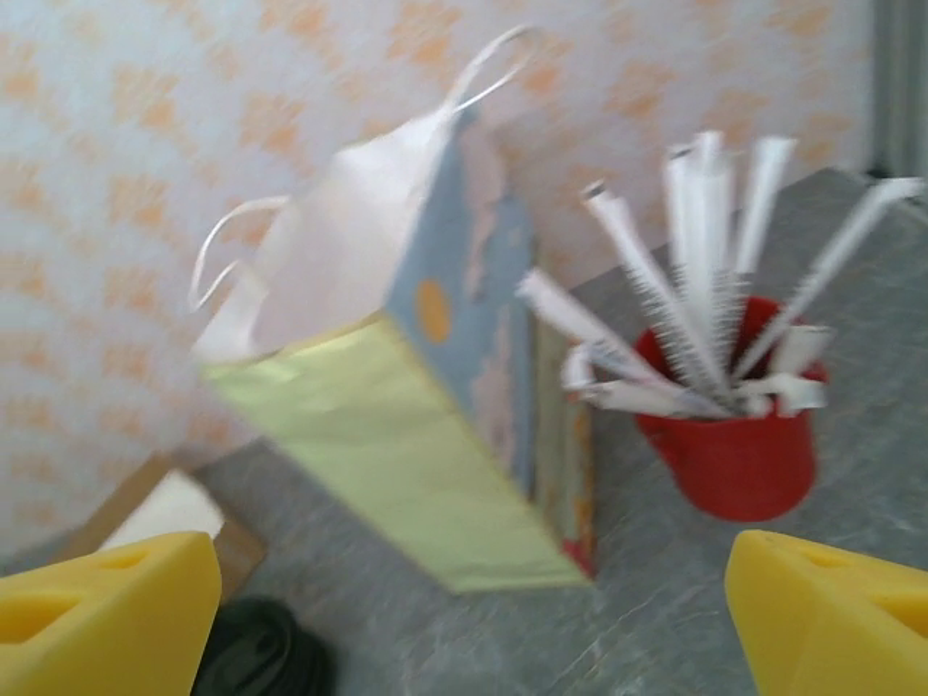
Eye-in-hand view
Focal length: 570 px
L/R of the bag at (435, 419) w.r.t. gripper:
left
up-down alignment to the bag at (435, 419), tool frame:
7.3 centimeters down
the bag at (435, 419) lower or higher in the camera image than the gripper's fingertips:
higher
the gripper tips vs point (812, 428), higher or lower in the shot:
lower
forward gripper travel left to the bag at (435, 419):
15.1 centimeters
